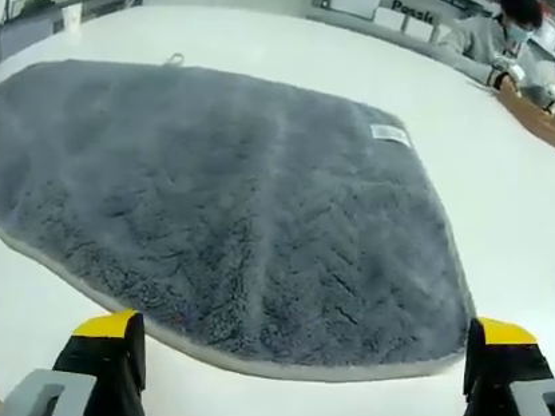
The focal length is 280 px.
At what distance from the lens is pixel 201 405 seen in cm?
11.3

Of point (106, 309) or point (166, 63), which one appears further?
point (166, 63)

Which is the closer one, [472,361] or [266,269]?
[472,361]

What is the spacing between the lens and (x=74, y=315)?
128 millimetres

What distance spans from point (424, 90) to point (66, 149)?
63.4 cm

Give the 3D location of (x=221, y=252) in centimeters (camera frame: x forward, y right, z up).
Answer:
(16.9, -3.4, -2.7)

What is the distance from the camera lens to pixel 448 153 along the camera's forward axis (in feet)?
1.079

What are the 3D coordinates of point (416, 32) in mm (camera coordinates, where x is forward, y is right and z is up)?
(1803, 1134, 1440)

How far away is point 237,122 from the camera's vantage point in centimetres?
27.0

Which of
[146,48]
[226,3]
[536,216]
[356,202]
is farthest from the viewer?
[226,3]

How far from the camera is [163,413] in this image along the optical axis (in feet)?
0.345

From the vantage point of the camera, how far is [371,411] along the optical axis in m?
0.119

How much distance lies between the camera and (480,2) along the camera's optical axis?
1295mm

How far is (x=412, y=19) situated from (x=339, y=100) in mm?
2202

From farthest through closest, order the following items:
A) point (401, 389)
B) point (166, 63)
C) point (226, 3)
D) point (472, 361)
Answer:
point (226, 3) > point (166, 63) > point (401, 389) > point (472, 361)

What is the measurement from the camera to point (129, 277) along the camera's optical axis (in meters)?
0.145

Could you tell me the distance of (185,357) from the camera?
0.424 feet

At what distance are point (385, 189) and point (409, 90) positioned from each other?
0.378m

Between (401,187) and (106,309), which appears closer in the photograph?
(106,309)

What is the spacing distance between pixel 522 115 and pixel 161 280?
998mm

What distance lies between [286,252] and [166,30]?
67.1 cm

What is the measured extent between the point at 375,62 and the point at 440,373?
2.189ft

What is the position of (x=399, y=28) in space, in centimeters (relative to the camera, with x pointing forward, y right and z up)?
(178.5, 96.1, 143.2)
